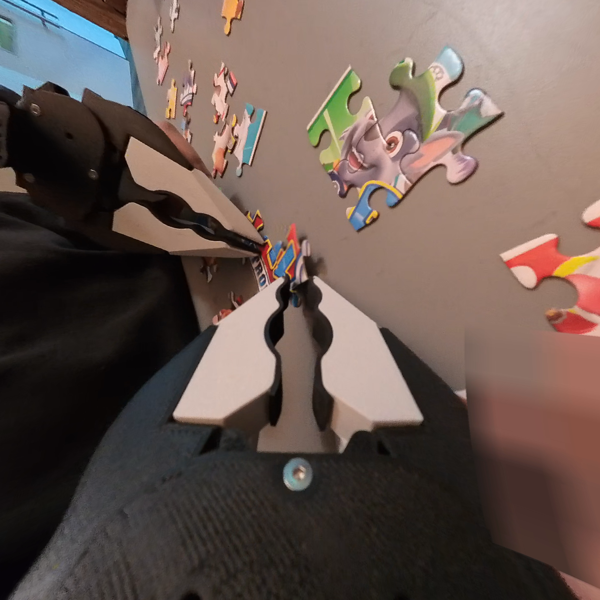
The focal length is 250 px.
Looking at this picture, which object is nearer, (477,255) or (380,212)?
(477,255)

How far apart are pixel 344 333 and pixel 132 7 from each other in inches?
29.22

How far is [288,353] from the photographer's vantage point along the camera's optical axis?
0.581 feet

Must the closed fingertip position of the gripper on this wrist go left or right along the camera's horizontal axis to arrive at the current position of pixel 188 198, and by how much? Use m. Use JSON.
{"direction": "left", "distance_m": 0.075}

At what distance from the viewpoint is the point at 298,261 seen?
151 mm

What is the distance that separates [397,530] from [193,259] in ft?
1.013

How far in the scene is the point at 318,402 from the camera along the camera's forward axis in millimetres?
77

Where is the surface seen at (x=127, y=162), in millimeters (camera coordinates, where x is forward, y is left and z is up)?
(162, 111, 88)

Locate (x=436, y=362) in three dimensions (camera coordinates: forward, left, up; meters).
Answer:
(0.105, -0.057, -0.026)

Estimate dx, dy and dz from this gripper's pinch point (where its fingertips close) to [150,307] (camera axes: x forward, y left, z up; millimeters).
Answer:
(126, 165, -23)

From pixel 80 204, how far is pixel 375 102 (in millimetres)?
192

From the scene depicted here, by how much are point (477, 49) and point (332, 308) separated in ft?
0.352

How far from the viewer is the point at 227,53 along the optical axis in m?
0.222

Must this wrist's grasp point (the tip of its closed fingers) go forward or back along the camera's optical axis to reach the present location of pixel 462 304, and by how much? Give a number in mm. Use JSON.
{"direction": "back", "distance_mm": 55}

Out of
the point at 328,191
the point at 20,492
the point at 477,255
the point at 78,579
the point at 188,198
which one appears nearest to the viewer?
the point at 78,579

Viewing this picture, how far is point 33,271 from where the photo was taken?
0.805 ft

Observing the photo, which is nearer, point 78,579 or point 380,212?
point 78,579

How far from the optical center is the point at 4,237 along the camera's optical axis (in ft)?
0.838

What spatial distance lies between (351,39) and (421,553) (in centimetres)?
19.6

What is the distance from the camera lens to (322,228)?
5.89 inches

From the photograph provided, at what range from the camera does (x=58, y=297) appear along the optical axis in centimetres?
25.0

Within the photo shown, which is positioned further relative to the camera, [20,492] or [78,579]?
[20,492]

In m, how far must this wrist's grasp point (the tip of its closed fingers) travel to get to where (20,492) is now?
0.276

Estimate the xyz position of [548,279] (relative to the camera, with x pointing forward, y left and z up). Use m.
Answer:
(0.080, -0.079, 0.007)

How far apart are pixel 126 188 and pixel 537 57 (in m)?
0.221

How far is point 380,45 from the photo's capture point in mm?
118

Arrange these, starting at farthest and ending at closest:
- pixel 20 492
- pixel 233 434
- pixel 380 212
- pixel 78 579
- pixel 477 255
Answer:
1. pixel 20 492
2. pixel 380 212
3. pixel 477 255
4. pixel 233 434
5. pixel 78 579
